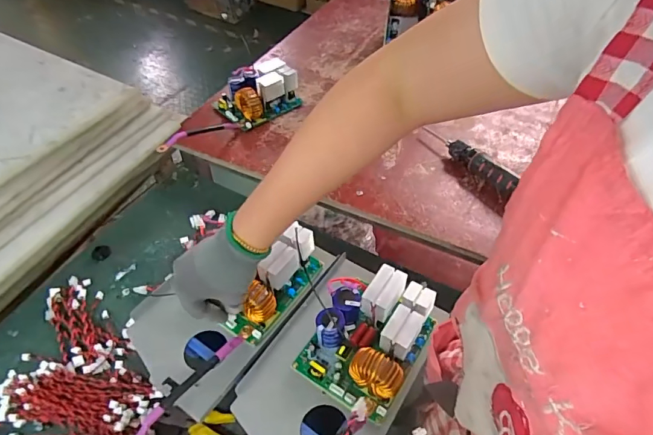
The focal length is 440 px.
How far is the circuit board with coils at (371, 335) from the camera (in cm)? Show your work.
Opposite edges: (400, 270), (331, 397)
Actual span: about 17.2 cm
Apparent span = sqrt((400 - 331)^2 + (397 - 270)^2) = 145 px
Distance = focal length * actual span / apparent span = 440 * 17.2 / 145 = 52.2 cm
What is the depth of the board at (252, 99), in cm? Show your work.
Opposite edges: (216, 110), (298, 74)
Actual span: about 18.2 cm
Apparent span = sqrt((298 - 216)^2 + (110 - 74)^2) = 90 px
Distance = focal length * actual span / apparent span = 440 * 18.2 / 90 = 89.0 cm
